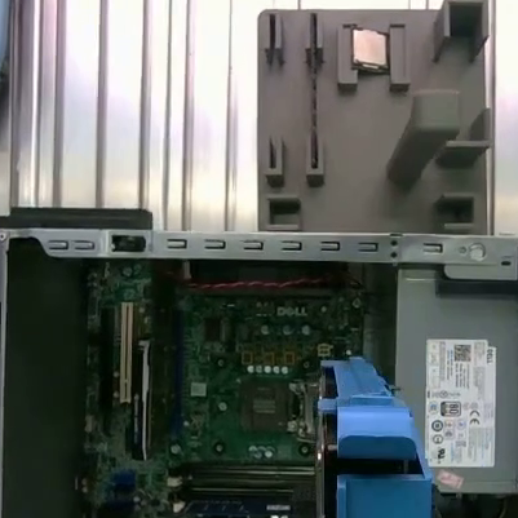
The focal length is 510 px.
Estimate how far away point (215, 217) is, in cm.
47.0
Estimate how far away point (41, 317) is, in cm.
35.1
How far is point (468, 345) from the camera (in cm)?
31.2
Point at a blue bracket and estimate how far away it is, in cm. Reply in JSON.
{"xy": [385, 509], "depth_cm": 11.0}
